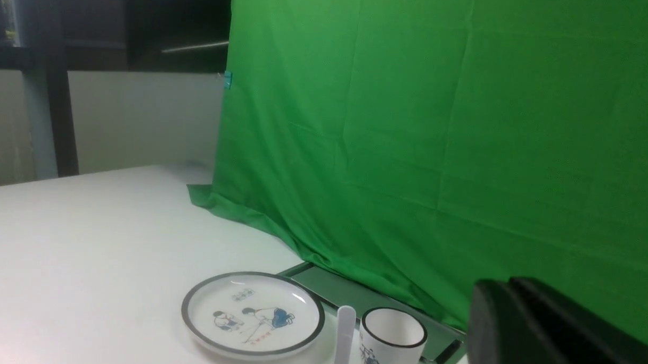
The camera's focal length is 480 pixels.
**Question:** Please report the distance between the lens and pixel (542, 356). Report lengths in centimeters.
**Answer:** 8.4 centimeters.

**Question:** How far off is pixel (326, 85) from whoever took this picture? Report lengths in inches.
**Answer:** 28.9 inches.

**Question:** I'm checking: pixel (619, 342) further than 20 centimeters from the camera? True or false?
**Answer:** False.

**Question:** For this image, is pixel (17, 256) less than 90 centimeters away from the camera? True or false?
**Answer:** True.

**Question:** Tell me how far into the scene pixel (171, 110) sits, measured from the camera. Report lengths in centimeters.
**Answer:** 120.8 centimeters.

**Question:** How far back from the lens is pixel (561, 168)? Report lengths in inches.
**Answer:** 22.1 inches.

